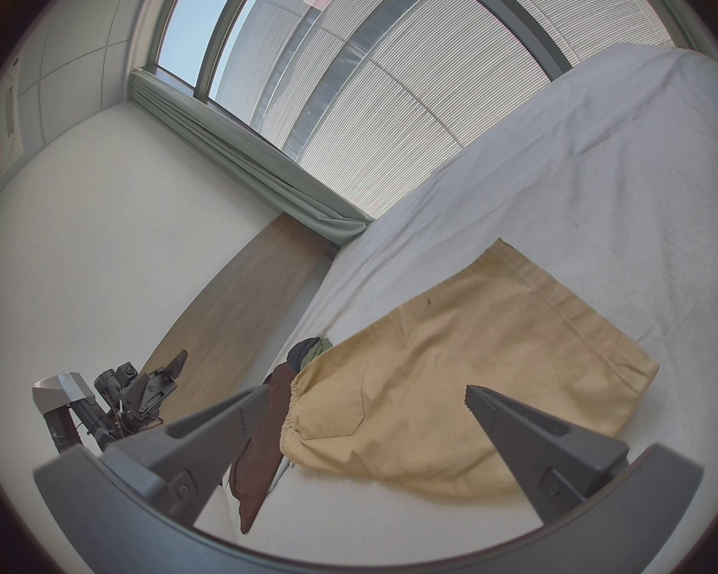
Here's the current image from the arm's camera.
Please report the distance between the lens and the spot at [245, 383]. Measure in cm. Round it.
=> 83 cm.
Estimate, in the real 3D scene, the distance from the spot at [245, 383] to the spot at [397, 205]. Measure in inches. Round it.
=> 44 in.
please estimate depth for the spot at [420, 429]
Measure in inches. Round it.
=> 7 in.
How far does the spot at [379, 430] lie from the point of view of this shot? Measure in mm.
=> 201 mm.
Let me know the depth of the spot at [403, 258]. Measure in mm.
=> 515 mm.
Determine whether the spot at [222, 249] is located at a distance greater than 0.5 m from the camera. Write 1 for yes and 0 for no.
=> 1
